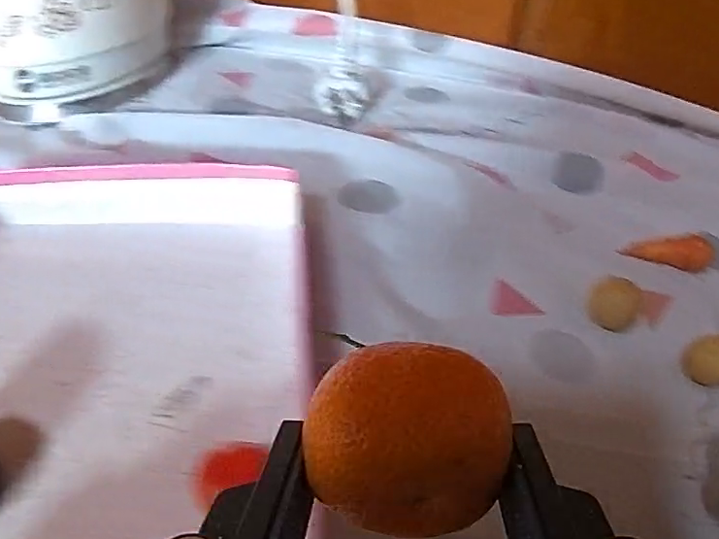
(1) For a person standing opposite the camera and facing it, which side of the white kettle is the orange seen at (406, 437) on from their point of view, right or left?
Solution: Left
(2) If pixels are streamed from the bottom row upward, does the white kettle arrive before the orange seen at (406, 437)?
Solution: No
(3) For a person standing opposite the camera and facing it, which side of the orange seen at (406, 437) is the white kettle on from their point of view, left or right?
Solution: Right
